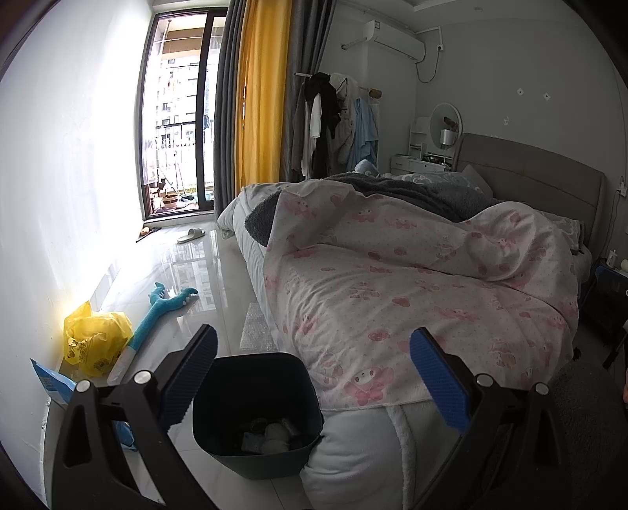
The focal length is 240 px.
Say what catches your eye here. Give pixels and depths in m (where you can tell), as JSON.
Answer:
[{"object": "matt dark plastic waste bin", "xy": [251, 392], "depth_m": 0.495}, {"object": "crinkled yellow plastic bag", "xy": [96, 341]}, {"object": "glossy white tiled floor", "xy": [188, 271], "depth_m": 1.293}]

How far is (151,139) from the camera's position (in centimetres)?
185.5

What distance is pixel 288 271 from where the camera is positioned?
20.37 inches

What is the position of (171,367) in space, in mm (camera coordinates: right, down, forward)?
(-54, 41, 74)

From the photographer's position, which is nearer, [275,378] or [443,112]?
[275,378]

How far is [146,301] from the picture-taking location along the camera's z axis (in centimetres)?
99.1

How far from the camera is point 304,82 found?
1.685m

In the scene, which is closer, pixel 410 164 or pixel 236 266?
pixel 236 266

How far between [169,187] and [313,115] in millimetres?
2044

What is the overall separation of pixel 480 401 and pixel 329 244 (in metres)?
0.517

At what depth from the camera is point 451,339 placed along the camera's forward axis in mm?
281

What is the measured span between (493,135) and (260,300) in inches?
96.93

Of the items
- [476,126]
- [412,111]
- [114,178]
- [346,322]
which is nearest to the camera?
[346,322]

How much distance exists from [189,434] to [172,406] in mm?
679

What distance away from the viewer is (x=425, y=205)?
1.962ft

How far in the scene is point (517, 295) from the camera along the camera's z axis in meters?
0.391

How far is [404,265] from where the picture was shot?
1.689ft

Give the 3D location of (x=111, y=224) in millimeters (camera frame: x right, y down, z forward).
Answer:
(-1319, -236, 1163)
